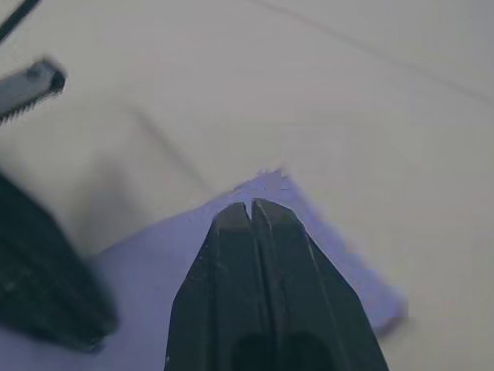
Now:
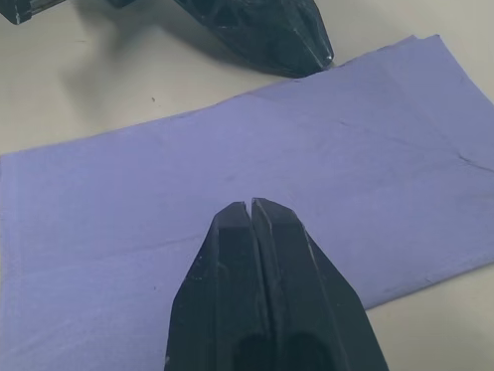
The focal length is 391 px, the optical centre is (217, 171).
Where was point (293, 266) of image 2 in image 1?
on the gripper
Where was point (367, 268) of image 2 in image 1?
out of view
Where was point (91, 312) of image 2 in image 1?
out of view
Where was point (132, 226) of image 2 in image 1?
out of view
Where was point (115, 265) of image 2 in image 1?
out of view
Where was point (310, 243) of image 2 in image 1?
on the gripper
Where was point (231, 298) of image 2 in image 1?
on the gripper
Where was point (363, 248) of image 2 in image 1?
out of view
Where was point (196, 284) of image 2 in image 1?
on the gripper
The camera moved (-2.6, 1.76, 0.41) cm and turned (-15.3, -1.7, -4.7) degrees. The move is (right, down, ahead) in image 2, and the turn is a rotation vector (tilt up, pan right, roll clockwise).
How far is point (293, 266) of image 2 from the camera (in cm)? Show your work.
Match in image 1: it moves with the camera, so can't triangulate
Estimated depth ≈ 6.8 cm
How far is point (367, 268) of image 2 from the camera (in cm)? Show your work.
Match in image 1: out of view, so can't triangulate
Estimated depth ≈ 9.8 cm
